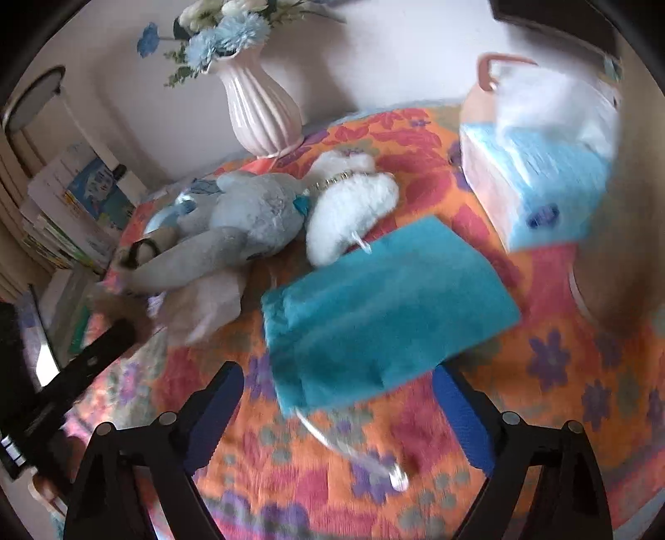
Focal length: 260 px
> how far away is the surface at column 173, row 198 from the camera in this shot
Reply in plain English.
Measured from the camera, the surface at column 173, row 198 is 15 in away.
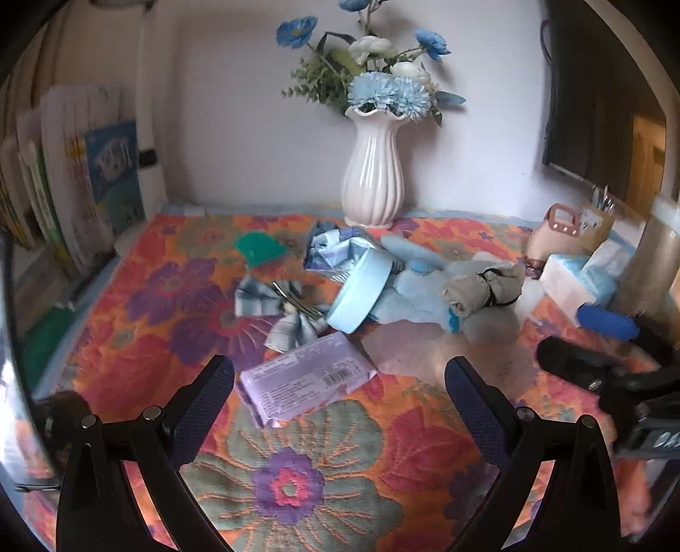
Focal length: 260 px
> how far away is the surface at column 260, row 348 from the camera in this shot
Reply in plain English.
Measured from the camera, the surface at column 260, row 348 is 8 in away.
